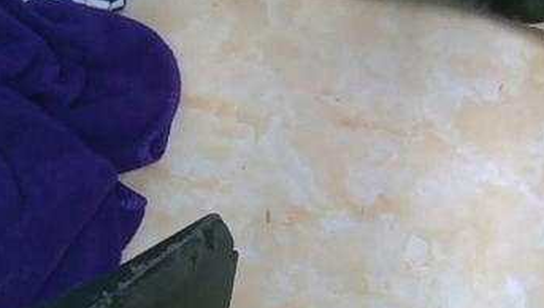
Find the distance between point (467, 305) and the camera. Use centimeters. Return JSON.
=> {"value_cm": 38.9}
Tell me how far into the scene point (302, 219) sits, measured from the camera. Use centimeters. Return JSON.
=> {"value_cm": 40.7}
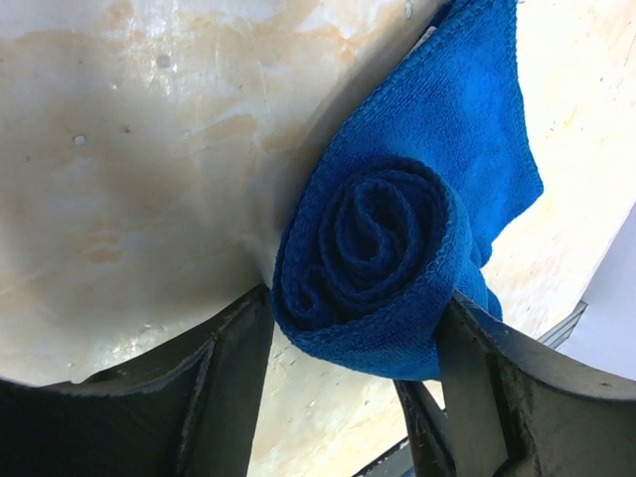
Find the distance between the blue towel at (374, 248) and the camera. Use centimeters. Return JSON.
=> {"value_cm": 13.4}
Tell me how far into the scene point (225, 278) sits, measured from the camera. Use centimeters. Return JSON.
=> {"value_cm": 13.7}
